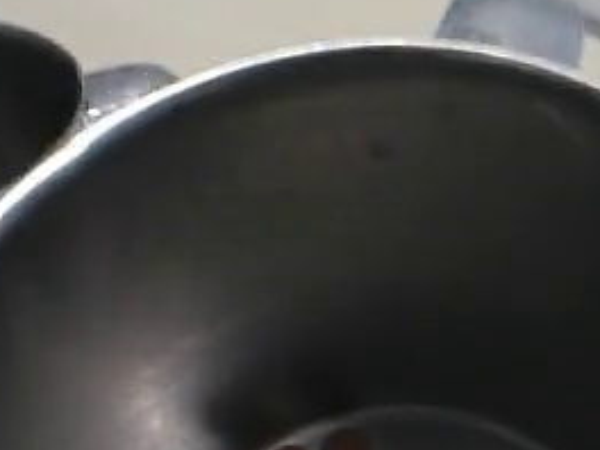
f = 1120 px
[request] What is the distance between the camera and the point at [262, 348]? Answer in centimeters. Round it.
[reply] 14 centimeters
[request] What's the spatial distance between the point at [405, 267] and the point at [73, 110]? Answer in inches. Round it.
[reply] 5 inches
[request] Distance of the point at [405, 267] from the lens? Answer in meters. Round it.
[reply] 0.14 meters
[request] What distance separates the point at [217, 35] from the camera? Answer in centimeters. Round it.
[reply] 43 centimeters
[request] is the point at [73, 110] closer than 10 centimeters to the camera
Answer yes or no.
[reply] no
